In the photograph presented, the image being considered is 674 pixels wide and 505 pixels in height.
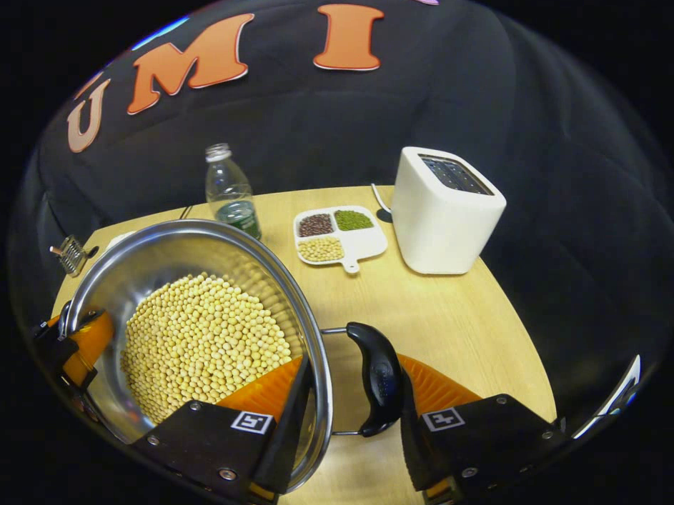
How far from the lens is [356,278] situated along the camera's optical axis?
1.107 ft

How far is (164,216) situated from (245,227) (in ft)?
1.46

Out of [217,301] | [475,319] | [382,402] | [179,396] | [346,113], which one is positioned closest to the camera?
[382,402]

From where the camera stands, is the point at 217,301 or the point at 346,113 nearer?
the point at 217,301

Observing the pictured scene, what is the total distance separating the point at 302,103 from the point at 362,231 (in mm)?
385

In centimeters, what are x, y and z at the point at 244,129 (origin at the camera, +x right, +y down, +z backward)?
(-22.6, -35.4, -48.2)

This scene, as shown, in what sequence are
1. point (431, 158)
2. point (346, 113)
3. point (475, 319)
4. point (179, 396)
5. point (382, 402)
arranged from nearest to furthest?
point (382, 402)
point (179, 396)
point (475, 319)
point (431, 158)
point (346, 113)

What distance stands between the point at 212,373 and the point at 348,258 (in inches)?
10.06

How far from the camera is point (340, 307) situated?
0.977ft

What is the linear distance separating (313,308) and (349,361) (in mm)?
95

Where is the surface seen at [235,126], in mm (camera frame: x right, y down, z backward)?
(-248, -363, -470)

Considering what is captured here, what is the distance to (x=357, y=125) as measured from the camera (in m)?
0.52

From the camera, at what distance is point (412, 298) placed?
0.30 metres

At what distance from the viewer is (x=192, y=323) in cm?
17.4

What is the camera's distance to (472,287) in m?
0.32

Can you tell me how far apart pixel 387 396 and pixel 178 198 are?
74.2 centimetres

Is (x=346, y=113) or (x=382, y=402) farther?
(x=346, y=113)

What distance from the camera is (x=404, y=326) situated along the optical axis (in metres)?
0.27

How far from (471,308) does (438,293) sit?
0.06 meters

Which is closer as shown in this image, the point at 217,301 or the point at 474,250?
the point at 217,301

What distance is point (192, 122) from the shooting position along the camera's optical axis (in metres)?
0.43

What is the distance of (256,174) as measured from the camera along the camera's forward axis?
577mm

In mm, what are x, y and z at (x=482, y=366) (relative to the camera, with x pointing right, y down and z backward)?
(180, 152, -215)
